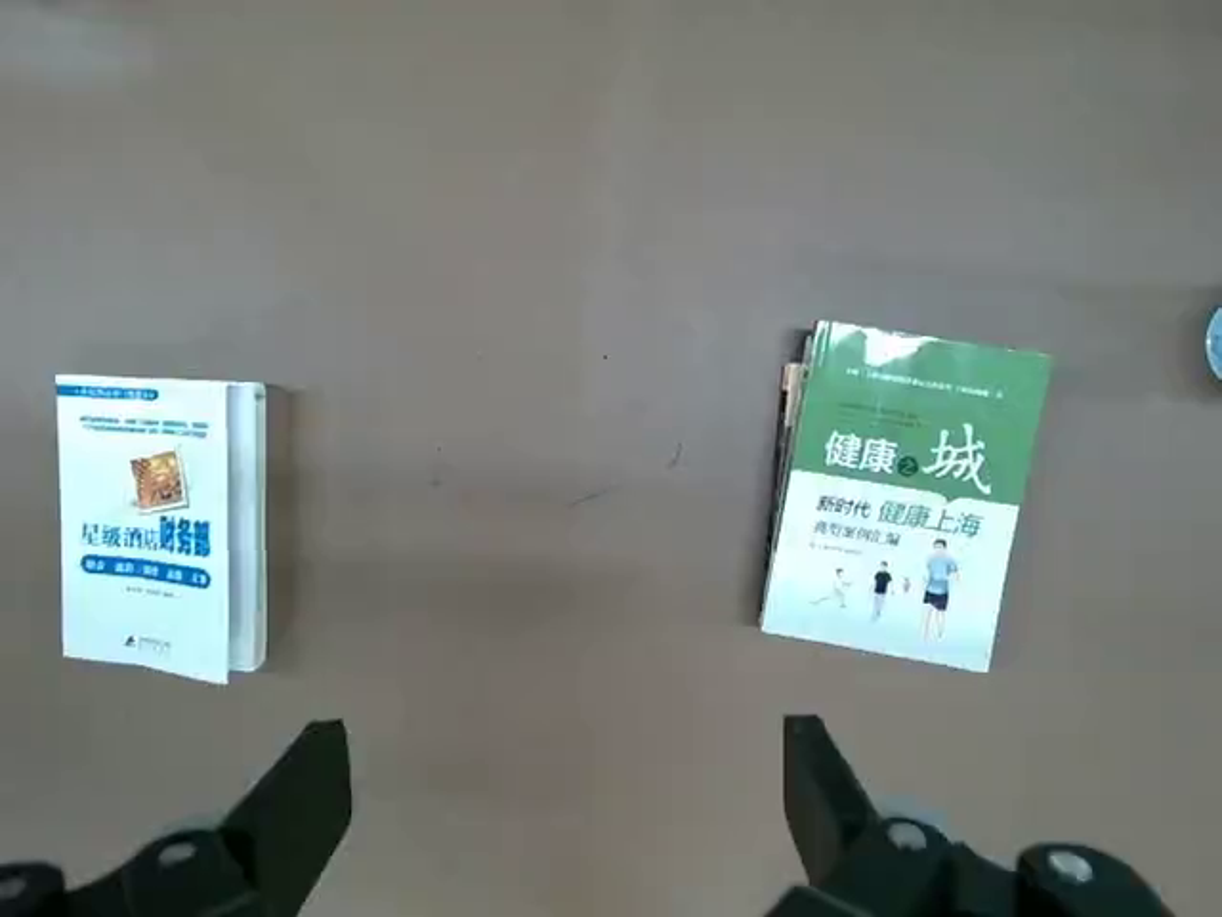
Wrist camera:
The physical width of the green book comes out to 18.3 centimeters.
The range from the camera to the green book is 55.8 centimeters.
